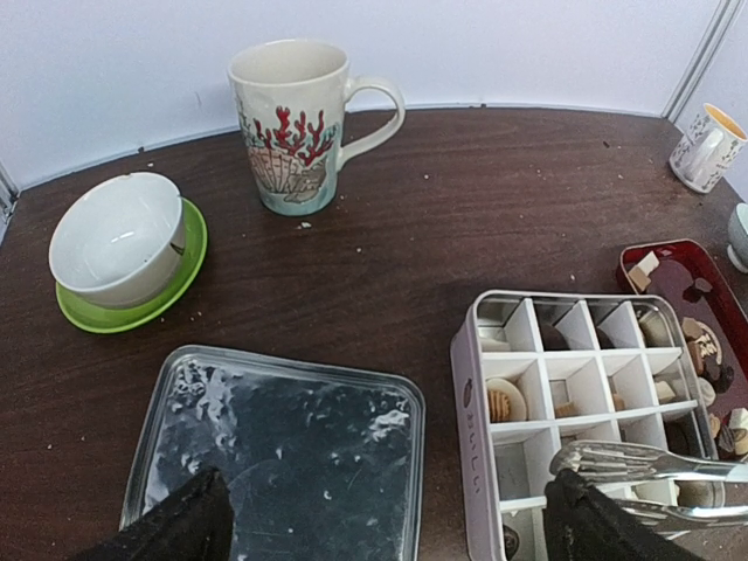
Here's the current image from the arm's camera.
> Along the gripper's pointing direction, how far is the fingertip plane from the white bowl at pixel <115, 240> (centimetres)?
20.9 centimetres
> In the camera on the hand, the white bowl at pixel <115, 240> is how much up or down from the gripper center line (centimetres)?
1.1 centimetres up
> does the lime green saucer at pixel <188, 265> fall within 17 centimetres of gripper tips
no
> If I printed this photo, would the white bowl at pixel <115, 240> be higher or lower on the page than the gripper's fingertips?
higher
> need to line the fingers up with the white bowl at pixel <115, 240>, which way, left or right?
left
